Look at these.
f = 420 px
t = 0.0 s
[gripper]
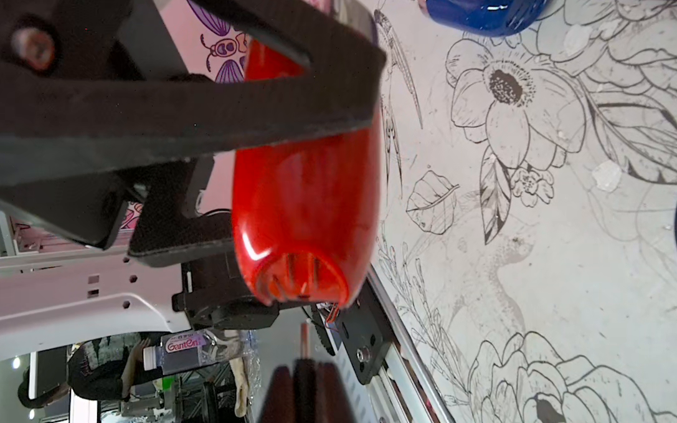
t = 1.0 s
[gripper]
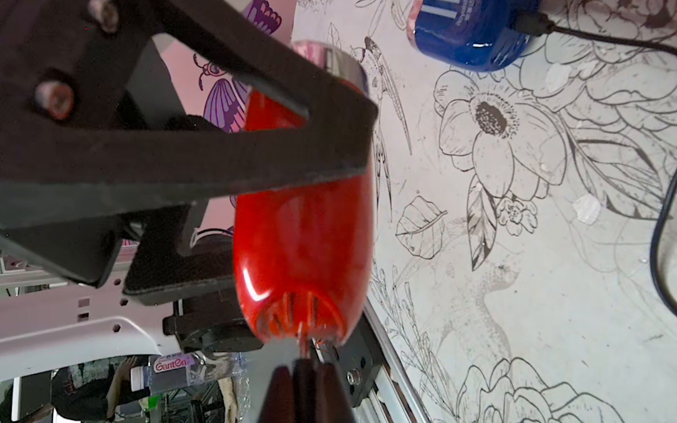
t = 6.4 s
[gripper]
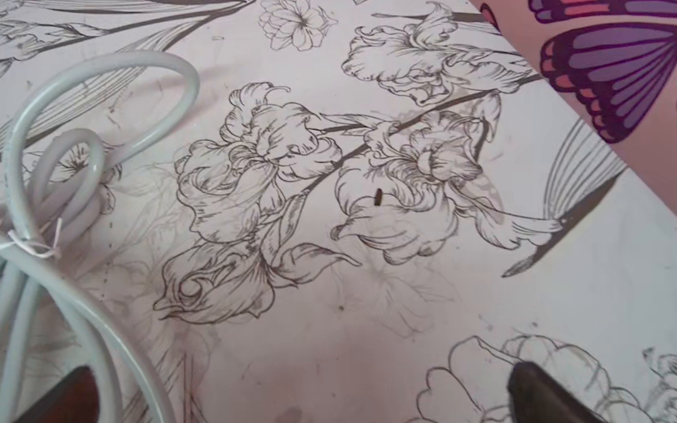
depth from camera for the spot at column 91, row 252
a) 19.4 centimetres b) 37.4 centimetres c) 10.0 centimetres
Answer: a) 19.4 centimetres
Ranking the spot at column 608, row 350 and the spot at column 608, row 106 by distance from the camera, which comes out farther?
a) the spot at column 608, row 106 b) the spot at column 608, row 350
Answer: a) the spot at column 608, row 106
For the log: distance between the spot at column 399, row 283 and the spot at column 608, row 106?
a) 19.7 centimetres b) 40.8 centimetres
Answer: a) 19.7 centimetres
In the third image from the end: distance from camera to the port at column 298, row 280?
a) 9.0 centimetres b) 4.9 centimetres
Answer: a) 9.0 centimetres
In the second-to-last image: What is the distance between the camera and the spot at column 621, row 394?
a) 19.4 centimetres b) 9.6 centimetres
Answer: a) 19.4 centimetres
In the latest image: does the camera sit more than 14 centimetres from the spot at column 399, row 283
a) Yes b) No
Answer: a) Yes
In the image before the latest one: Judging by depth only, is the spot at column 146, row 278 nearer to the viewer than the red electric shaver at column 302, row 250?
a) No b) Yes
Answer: a) No
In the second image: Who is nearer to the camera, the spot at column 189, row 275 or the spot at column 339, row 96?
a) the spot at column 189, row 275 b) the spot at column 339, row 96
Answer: b) the spot at column 339, row 96
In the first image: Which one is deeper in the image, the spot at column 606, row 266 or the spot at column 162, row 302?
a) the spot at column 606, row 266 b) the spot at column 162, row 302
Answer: b) the spot at column 162, row 302
